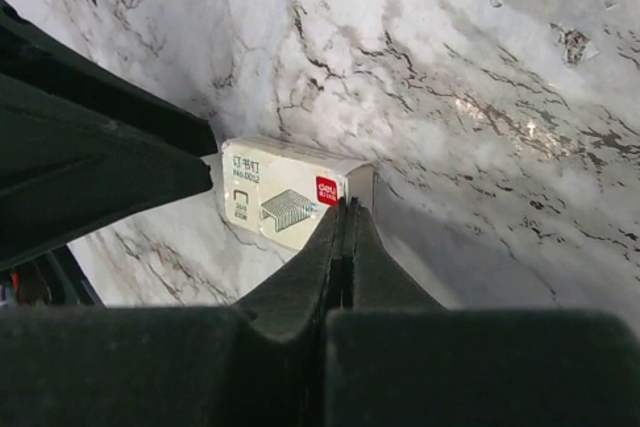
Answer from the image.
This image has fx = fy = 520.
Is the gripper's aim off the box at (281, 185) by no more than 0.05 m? yes
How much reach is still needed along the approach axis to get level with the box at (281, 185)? roughly 1.7 cm
